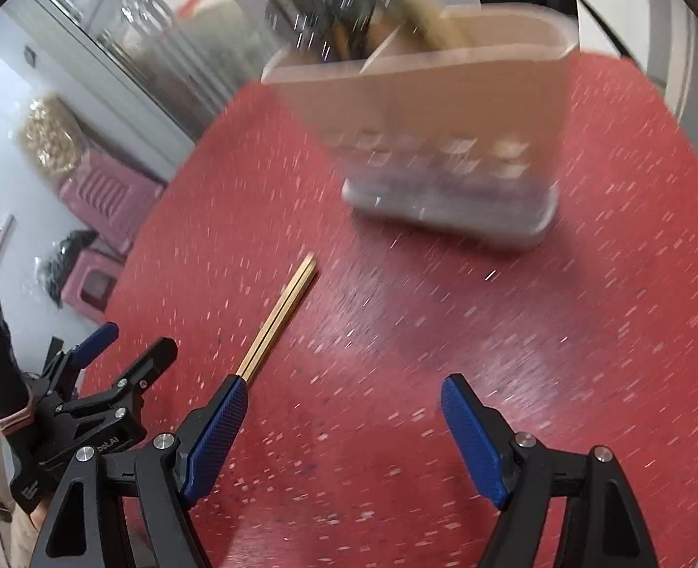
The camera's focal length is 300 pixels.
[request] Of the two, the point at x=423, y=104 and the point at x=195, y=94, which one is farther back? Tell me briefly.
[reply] The point at x=195, y=94 is further away.
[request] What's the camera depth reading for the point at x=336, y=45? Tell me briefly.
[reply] About 137 mm.
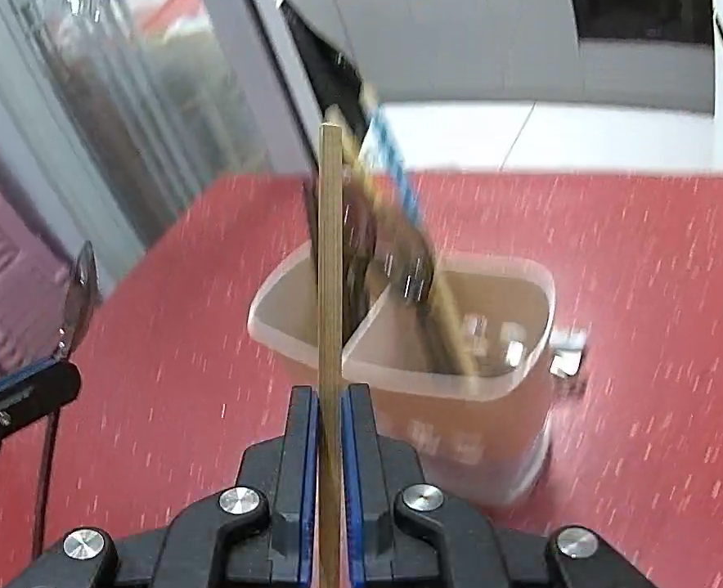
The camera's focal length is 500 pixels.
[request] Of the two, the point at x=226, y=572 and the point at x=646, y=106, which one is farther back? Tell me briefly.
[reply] The point at x=646, y=106 is further away.
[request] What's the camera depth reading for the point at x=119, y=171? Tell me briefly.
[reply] About 1082 mm.
